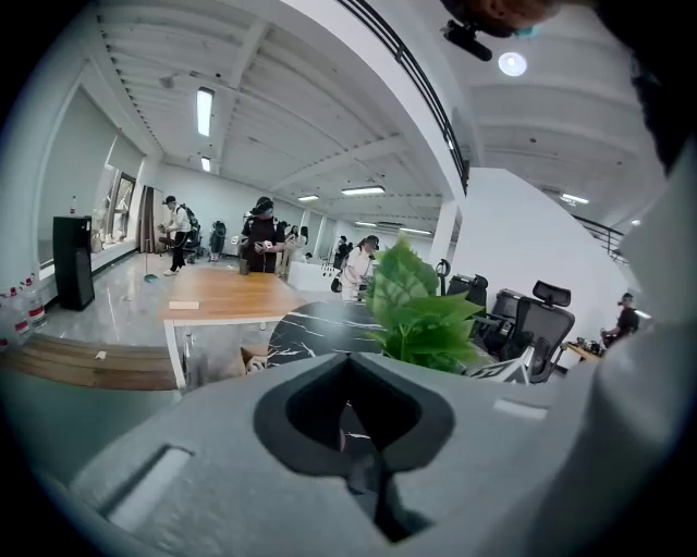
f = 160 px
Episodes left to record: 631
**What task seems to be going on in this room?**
Several people seem to be working with handheld devices around the room, perhaps recording demonstrations.

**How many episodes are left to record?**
There are 631 episodes left to record.

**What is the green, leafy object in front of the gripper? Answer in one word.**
Plant

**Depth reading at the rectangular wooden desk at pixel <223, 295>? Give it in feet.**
3.2 ft.

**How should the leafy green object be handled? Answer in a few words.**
Gently, without crushing the leaves

